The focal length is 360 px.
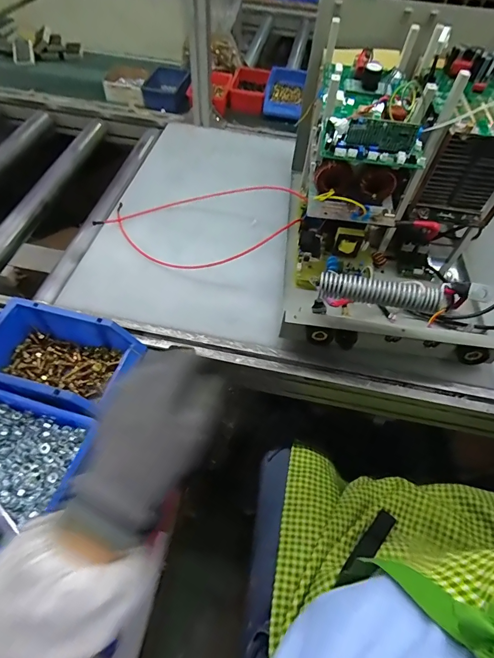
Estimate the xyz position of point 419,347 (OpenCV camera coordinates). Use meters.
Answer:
(0.257, 0.027, 0.536)

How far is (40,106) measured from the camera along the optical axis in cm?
91.4

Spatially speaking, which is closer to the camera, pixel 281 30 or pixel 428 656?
pixel 428 656

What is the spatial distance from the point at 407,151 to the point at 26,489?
57.7cm

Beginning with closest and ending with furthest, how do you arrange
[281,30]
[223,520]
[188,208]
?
[188,208], [223,520], [281,30]

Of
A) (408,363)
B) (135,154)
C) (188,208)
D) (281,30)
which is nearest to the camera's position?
(408,363)

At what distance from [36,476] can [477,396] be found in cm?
58.5

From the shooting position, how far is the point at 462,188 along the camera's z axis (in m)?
0.541

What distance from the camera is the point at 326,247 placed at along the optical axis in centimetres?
64.5

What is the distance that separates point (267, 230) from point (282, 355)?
0.998ft

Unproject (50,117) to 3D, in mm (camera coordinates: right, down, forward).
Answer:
(-502, -541, 918)

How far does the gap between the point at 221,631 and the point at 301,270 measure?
36.93 inches

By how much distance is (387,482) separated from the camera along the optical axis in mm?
606

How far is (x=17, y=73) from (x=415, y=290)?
3.923 ft

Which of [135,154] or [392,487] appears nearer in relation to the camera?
[392,487]

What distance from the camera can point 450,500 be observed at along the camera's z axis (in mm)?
566

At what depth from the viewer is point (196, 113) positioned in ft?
2.850

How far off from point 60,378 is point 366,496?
492 millimetres

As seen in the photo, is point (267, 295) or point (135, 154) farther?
point (135, 154)

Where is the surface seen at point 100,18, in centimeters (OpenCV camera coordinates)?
(-45.5, -96.1, 111.4)

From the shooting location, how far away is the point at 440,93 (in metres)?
0.499

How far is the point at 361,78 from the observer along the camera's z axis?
50.5 centimetres

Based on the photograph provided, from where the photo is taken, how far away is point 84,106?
89.8 centimetres
